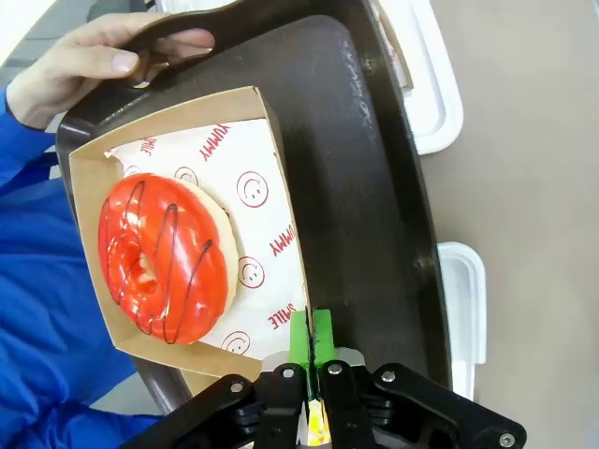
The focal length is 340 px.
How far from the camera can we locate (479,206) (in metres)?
0.367

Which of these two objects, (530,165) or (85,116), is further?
(530,165)

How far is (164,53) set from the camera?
20.4cm

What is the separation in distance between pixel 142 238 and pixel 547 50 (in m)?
0.455

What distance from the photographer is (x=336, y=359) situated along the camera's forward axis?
4.49 inches

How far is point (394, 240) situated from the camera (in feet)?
0.642

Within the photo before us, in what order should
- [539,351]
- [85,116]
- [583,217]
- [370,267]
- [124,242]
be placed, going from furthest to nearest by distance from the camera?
[539,351] > [583,217] > [85,116] > [370,267] > [124,242]

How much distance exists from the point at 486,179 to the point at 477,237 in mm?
72

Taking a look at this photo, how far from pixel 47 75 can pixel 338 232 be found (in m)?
0.229

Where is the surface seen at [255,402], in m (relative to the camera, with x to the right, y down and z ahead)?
(-0.013, 0.054, 0.095)

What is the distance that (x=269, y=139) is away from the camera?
0.156 meters

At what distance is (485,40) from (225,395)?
423mm

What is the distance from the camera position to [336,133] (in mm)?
191

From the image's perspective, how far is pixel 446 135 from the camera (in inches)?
13.14

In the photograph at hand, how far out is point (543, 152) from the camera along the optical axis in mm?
325

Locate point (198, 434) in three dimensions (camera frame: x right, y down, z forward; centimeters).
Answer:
(-2.8, 5.9, 8.1)

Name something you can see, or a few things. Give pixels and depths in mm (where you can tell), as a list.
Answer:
- cardboard tray (271,150)
- red donut (164,257): 147 mm

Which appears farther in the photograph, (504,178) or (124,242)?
(504,178)
